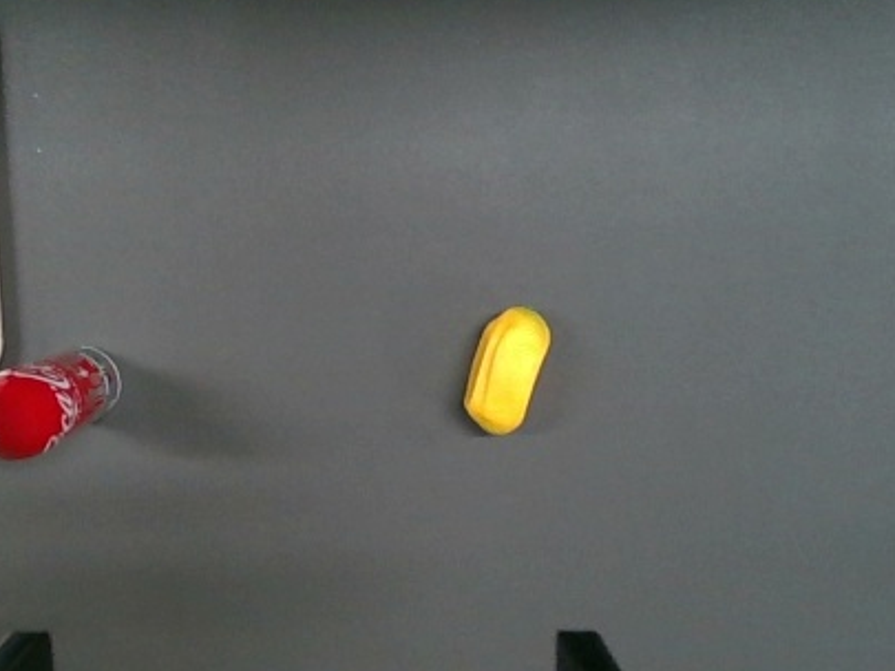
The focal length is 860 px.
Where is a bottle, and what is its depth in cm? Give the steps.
Location: (25, 409)
Opposite edges: (8, 371), (34, 456)
Span in the image = √((34 - 8)² + (456 - 371)²) = 89 px
Actual span ≈ 5.1 cm
Depth = focal length × actual span / span in the image = 860 × 5.1 / 89 = 49.3 cm
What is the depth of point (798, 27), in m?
0.55
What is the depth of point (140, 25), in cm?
56.2
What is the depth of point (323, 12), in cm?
55.7
